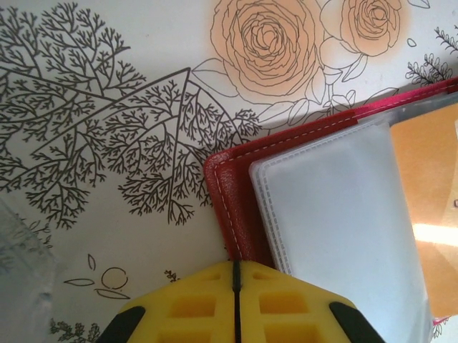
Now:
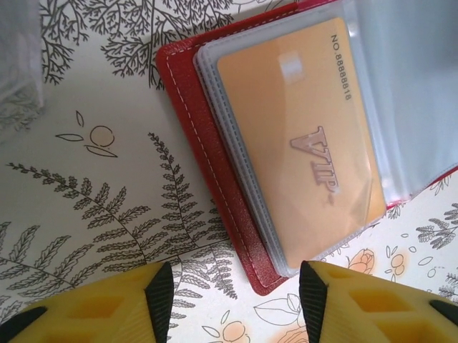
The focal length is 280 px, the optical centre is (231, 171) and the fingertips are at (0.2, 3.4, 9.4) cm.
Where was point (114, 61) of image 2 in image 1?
[131, 199]
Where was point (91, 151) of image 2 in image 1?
[102, 294]
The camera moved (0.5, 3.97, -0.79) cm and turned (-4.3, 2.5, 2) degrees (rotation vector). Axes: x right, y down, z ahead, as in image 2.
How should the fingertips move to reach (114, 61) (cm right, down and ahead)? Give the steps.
Match in image 1: (131, 199)
Lens distortion: small
Corrected for the turn = (131, 199) rotated by (4.3, -2.5, -2) degrees = (118, 182)
Shift in y = 182 − 61 = 121 px
Pixels from centre = 182 − 171 = 11 px
Depth = (focal length × move down − pixels from centre × move ahead) ÷ shift = (280 × 3.97 − 11 × (-0.79)) ÷ 121 = (1111.6 − (-8.69)) ÷ 121 = 1120.29 ÷ 121 = 9.3 cm
Right of the camera = (x − centre x) × depth ÷ focal length = (114 − 231) × 9.3 ÷ 280 = -3.9 cm
Down from the camera = (y − centre y) × depth ÷ focal length = (61 − 171) × 9.3 ÷ 280 = -3.7 cm
From the fingertips = (right, down, depth) − fingertips = (-3.9, -3.7, 9.3) − (0.2, 3.4, 9.4) = (-4.1, -7.1, -0.1) cm
Between the fingers? no
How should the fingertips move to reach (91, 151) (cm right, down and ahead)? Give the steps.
Match in image 1: (102, 294)
Lens distortion: small
Corrected for the turn = (102, 294) rotated by (4.3, -2.5, -2) degrees = (95, 276)
Shift in y = 276 − 151 = 125 px
Pixels from centre = 276 − 171 = 105 px
Depth = (focal length × move down − pixels from centre × move ahead) ÷ shift = (280 × 3.97 − 105 × (-0.79)) ÷ 125 = (1111.6 − (-82.95)) ÷ 125 = 1194.55 ÷ 125 = 9.6 cm
Right of the camera = (x − centre x) × depth ÷ focal length = (91 − 231) × 9.6 ÷ 280 = -4.8 cm
Down from the camera = (y − centre y) × depth ÷ focal length = (151 − 171) × 9.6 ÷ 280 = -0.7 cm
From the fingertips = (right, down, depth) − fingertips = (-4.8, -0.7, 9.6) − (0.2, 3.4, 9.4) = (-5.0, -4.1, 0.2) cm
Between the fingers? no
